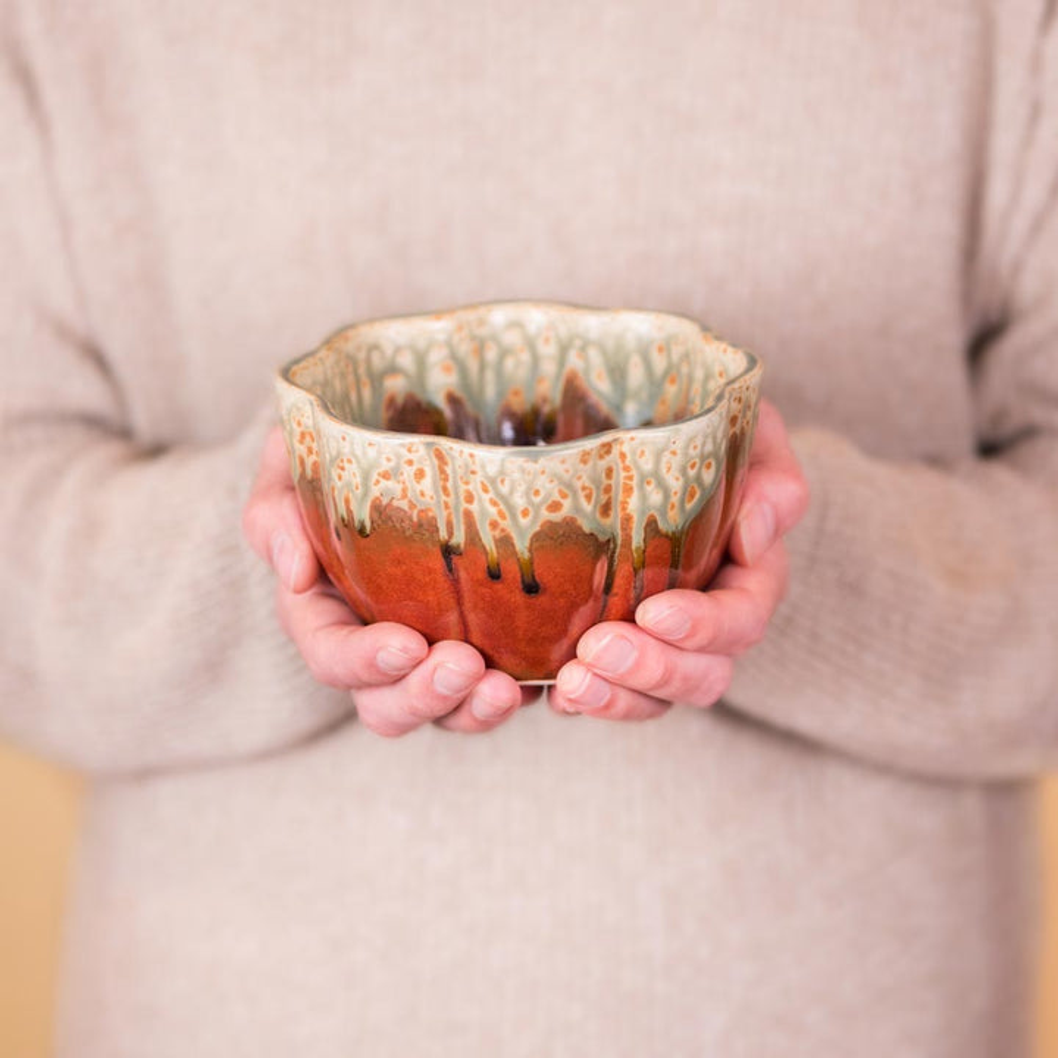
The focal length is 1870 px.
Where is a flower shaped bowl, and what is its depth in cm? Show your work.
Pixel: (519, 466)
Endpoints: (294, 479), (748, 453)
Apparent size = sqrt((748 - 294)^2 + (479 - 453)^2) = 455 px
Actual size: about 13.2 cm
Depth = focal length * actual size / apparent size = 1870 * 13.2 / 455 = 54.3 cm
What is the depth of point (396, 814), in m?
0.72
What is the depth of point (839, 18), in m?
0.74
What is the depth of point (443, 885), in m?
0.71
